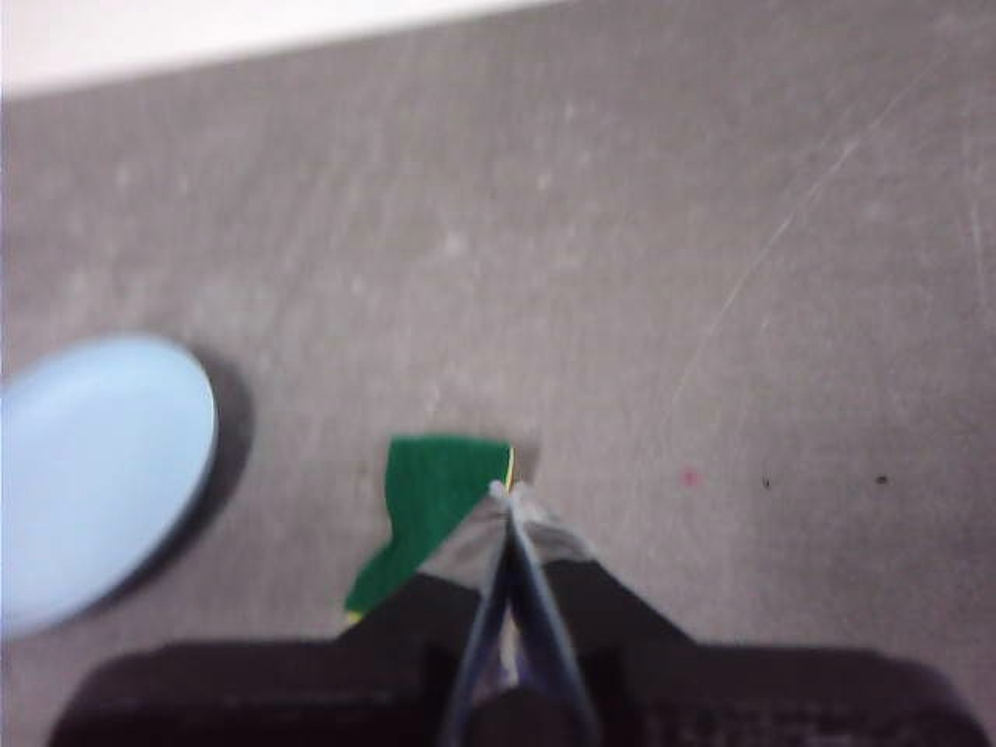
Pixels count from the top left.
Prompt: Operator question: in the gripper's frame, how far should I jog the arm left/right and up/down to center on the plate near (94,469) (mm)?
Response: Shift 262 mm left and 146 mm down.

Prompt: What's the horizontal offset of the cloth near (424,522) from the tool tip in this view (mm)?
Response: 42 mm left, approximately.

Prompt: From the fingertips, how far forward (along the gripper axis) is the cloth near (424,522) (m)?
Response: 0.180 m more.

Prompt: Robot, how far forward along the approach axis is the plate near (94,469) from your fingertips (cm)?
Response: Around 27.8 cm to go.

